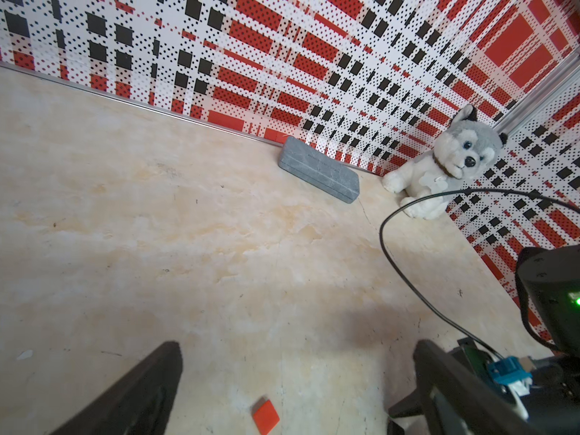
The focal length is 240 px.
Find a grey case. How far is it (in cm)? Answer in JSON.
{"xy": [318, 175], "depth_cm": 44.0}
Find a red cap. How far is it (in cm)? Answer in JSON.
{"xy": [266, 416], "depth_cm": 20.2}
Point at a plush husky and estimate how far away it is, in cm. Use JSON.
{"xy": [444, 161], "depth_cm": 50.4}
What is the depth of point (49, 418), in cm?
15.3
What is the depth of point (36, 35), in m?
0.32
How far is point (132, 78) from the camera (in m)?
0.39
